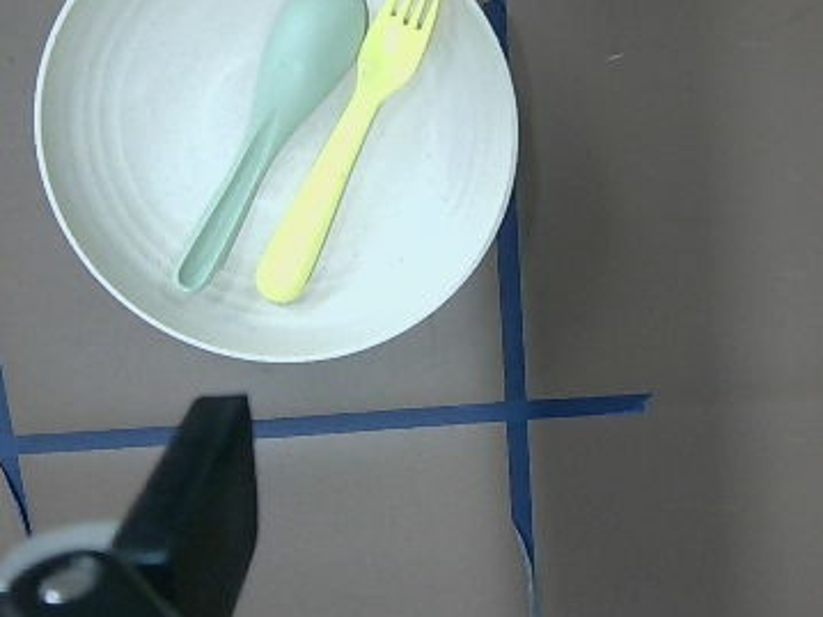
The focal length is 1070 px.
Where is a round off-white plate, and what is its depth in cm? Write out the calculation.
Position in the image: (143, 99)
Endpoints: (35, 127), (516, 127)
Span in pixels = 516 − 35 = 481 px
Actual span ≈ 19.8 cm
Depth = focal length × actual span ÷ span in pixels = 1070 × 19.8 ÷ 481 = 44.0 cm
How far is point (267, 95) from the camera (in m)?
0.457
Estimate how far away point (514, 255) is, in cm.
48.9
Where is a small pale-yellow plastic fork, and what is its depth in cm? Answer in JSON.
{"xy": [397, 37], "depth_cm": 45.3}
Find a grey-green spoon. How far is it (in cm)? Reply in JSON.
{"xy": [310, 49], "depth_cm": 44.9}
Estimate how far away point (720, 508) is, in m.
0.518
